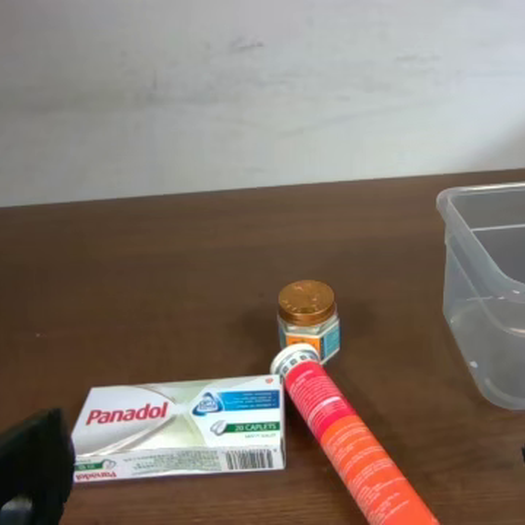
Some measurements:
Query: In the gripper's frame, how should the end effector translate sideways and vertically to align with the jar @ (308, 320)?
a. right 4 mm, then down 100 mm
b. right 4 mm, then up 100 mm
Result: a. right 4 mm, then down 100 mm
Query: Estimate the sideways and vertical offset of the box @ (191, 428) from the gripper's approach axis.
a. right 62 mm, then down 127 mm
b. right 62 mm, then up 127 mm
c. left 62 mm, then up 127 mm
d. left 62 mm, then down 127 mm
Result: d. left 62 mm, then down 127 mm
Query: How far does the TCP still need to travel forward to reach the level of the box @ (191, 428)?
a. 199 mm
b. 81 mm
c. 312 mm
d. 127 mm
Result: d. 127 mm
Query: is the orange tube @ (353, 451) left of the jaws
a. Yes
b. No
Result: b. No
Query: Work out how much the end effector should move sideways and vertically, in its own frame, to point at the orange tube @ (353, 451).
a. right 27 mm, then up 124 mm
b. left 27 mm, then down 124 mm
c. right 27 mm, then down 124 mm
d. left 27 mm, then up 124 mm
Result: c. right 27 mm, then down 124 mm
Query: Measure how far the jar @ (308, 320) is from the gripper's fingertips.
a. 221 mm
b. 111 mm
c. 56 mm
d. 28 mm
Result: a. 221 mm
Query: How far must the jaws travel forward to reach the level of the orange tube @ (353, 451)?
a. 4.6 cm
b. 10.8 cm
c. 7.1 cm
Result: b. 10.8 cm
